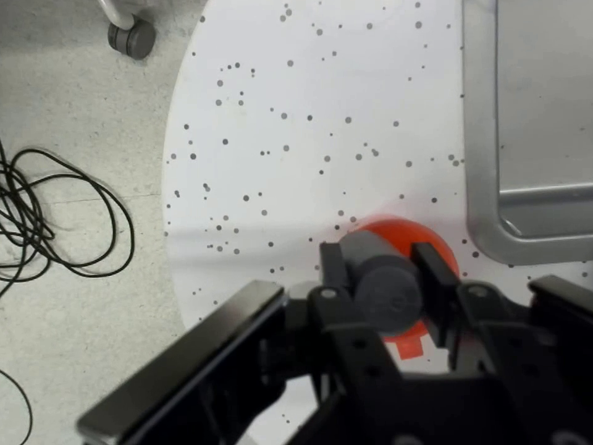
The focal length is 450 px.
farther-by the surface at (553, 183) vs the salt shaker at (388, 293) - 13.0 cm.
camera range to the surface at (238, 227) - 24.5 cm.
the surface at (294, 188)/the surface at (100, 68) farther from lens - The surface at (100, 68).
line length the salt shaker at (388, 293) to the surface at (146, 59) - 75.1 cm.
